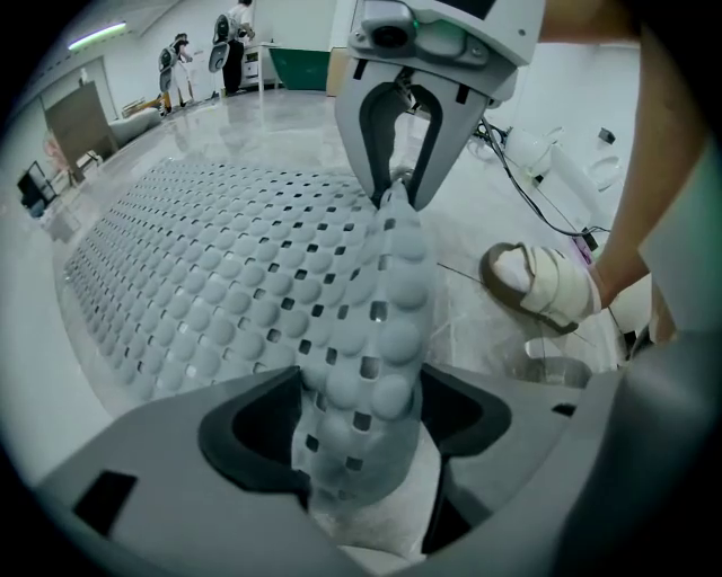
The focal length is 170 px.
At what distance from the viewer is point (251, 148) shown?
0.300m

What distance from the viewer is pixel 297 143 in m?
0.323

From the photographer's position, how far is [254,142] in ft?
1.031
